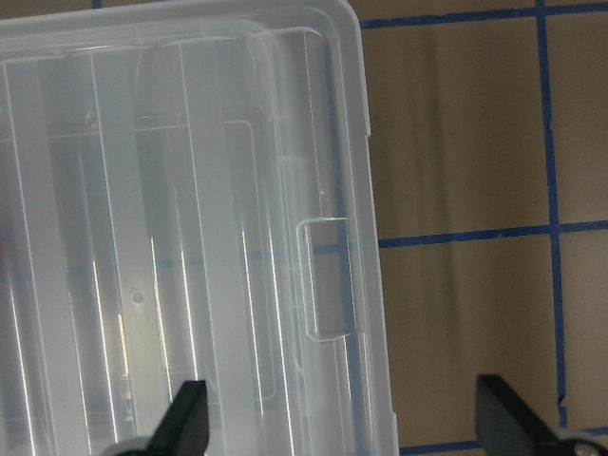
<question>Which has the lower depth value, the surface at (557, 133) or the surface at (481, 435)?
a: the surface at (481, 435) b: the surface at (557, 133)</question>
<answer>a</answer>
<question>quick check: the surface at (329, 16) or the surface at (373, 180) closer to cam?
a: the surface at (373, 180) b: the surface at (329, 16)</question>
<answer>b</answer>
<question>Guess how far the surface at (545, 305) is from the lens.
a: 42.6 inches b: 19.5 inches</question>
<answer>b</answer>
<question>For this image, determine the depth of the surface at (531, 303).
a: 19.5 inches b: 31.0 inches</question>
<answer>a</answer>
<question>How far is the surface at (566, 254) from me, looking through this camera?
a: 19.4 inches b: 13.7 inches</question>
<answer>a</answer>
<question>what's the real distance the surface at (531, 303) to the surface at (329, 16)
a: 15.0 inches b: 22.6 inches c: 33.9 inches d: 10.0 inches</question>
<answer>a</answer>
